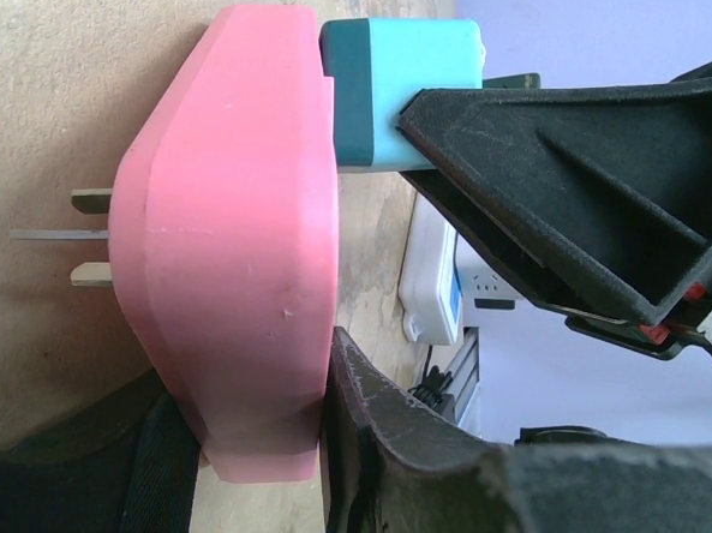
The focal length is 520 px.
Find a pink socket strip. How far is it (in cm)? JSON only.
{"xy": [222, 221], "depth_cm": 7.3}
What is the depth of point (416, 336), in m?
0.390
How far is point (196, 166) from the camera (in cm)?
7.5
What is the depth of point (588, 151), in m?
0.135
